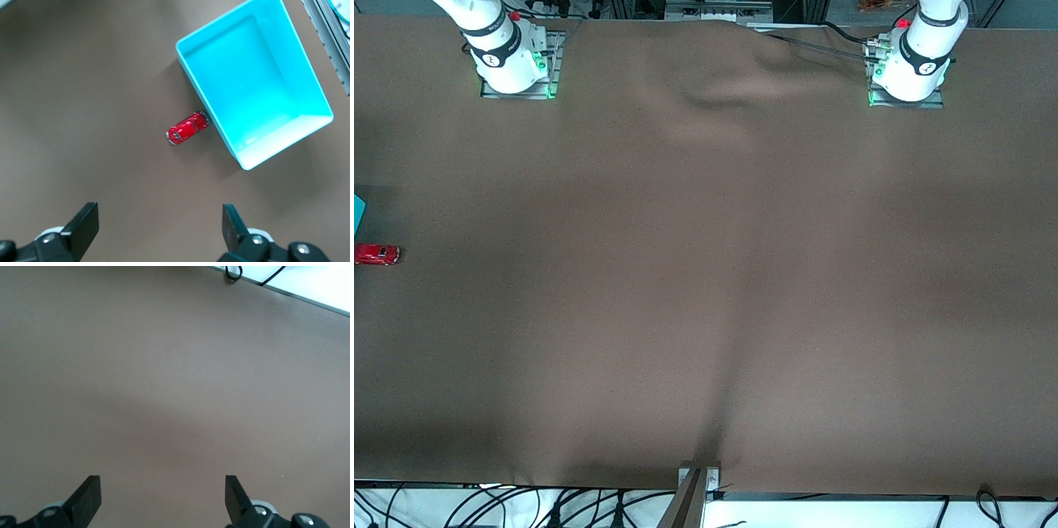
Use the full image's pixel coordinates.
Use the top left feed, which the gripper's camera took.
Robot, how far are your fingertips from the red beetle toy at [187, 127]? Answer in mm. 374 millimeters.
